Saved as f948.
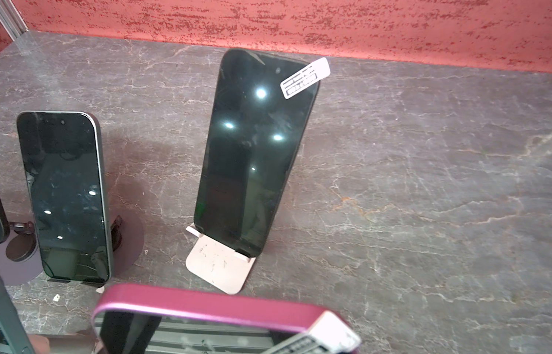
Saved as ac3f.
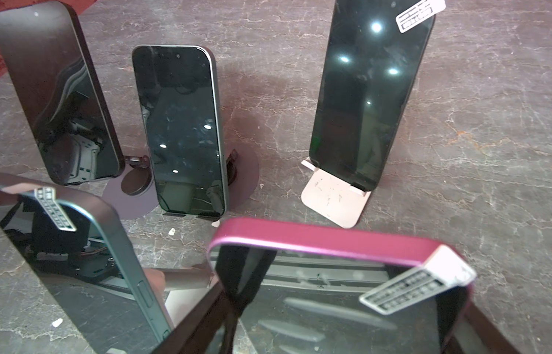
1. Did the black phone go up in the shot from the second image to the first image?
no
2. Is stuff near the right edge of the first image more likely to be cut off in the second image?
yes
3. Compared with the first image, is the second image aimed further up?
no
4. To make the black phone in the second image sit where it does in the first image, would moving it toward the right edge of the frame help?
no
